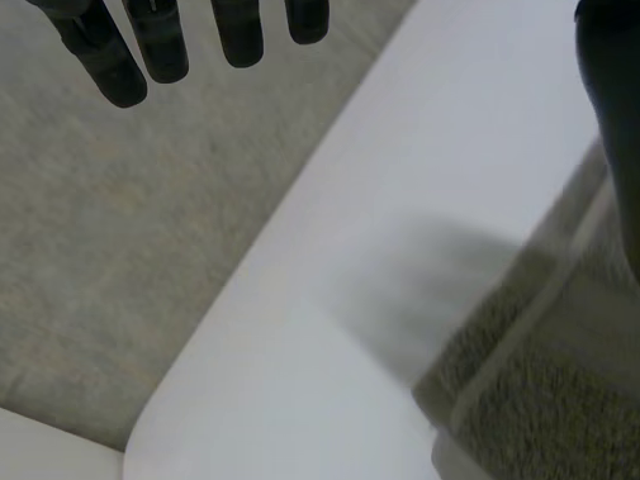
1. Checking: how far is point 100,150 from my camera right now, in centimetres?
51.6
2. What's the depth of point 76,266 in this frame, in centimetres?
53.4
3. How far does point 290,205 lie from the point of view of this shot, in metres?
0.555
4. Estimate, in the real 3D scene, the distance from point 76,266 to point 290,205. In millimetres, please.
240
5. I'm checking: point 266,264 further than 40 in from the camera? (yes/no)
No.
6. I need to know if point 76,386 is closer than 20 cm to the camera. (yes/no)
No.
